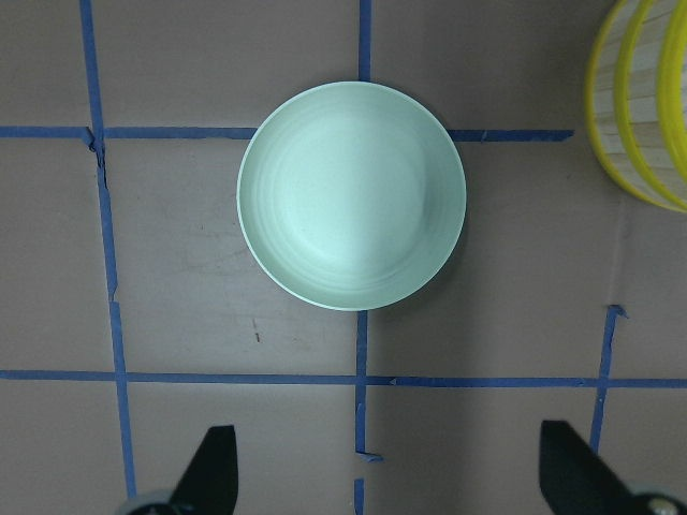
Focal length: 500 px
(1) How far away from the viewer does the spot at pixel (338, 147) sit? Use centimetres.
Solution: 44.5 centimetres
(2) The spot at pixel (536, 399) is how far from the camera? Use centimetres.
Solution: 50.3 centimetres
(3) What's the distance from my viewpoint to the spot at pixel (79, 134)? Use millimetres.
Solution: 450 millimetres
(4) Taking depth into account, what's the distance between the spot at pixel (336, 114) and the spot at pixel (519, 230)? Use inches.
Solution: 7.8 inches
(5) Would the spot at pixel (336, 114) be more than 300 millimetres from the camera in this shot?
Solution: yep
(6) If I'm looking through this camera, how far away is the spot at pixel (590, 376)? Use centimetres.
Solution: 49.7 centimetres
